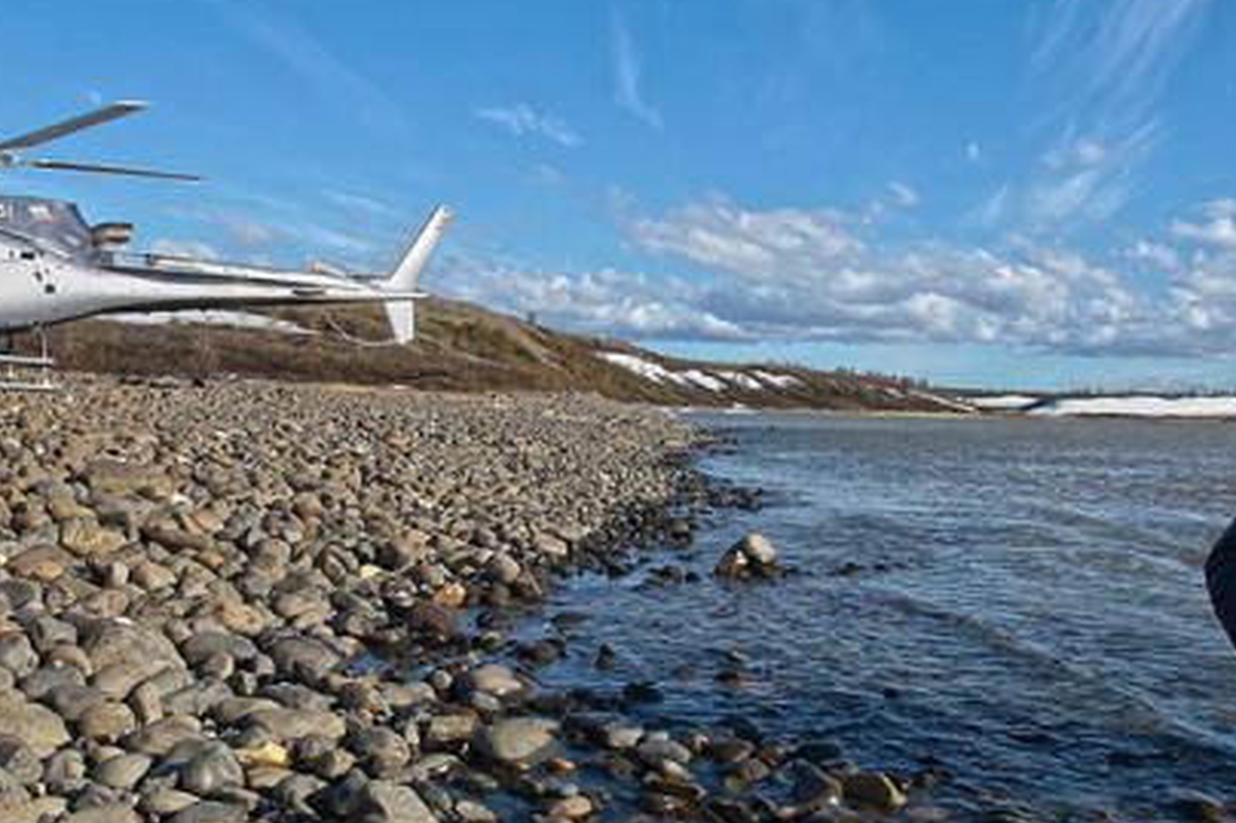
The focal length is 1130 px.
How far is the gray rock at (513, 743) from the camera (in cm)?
501.0
